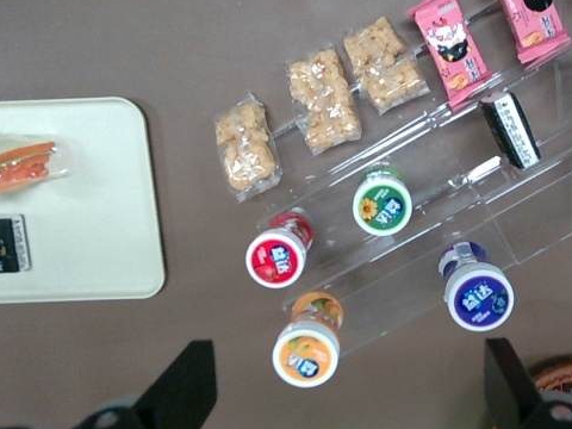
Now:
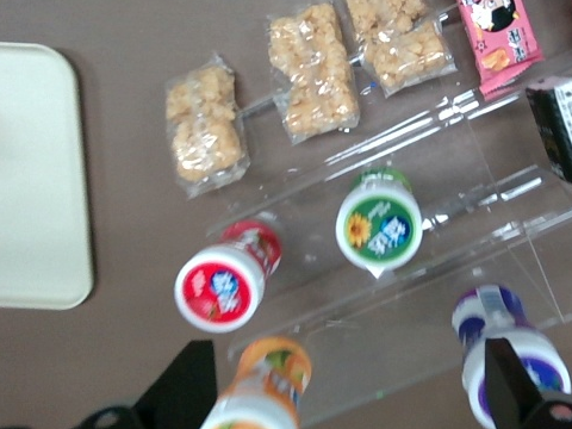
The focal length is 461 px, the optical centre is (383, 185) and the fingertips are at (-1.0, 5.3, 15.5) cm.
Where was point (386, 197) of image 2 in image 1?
[385, 185]
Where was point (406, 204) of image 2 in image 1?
[400, 189]
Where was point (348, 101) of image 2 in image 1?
[352, 120]
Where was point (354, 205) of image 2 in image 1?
[364, 192]
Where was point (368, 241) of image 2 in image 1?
[375, 215]
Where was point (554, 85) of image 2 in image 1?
[495, 99]
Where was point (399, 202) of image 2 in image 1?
[395, 188]
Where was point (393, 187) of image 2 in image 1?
[390, 178]
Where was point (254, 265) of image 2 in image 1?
[298, 240]
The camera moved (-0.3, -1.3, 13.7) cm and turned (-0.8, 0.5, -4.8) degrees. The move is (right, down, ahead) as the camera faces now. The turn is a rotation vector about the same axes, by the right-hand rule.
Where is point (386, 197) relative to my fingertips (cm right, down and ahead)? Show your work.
Same point in image 1: (385, 185)
Lens distortion: small
Corrected for the turn = (385, 185) rotated by (0.8, -0.5, 4.8) degrees = (381, 179)
Shift in y = 179 - 197 = -18 px
Pixels from centre = 179 - 185 = -6 px
Depth = (focal length * move down - pixels from centre * move ahead) / shift = (461 * (-1.3) - (-6) * 13.7) / (-18) = (-599.3 - (-82.2)) / (-18) = -517.1 / (-18) = 28.7 cm
Right of the camera = (x - centre x) * depth / focal length = (386 - 383) * 28.7 / 461 = 0.2 cm
Down from the camera = (y - centre y) * depth / focal length = (197 - 185) * 28.7 / 461 = 0.7 cm
From the fingertips = (right, down, depth) - fingertips = (0.2, 0.7, 28.7) - (-1.0, 5.3, 15.5) = (1.2, -4.6, 13.2) cm
Between the fingers? no
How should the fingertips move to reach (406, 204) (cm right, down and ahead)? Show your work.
Same point in image 1: (400, 189)
Lens distortion: small
Corrected for the turn = (400, 189) rotated by (0.8, -0.5, 4.8) degrees = (396, 184)
Shift in y = 184 - 204 = -20 px
Pixels from centre = 184 - 185 = -1 px
Depth = (focal length * move down - pixels from centre * move ahead) / shift = (461 * (-1.3) - (-1) * 13.7) / (-20) = (-599.3 - (-13.7)) / (-20) = -585.6 / (-20) = 29.3 cm
Right of the camera = (x - centre x) * depth / focal length = (406 - 383) * 29.3 / 461 = 1.5 cm
Down from the camera = (y - centre y) * depth / focal length = (204 - 185) * 29.3 / 461 = 1.2 cm
From the fingertips = (right, down, depth) - fingertips = (1.5, 1.2, 29.3) - (-1.0, 5.3, 15.5) = (2.5, -4.1, 13.8) cm
Between the fingers? no
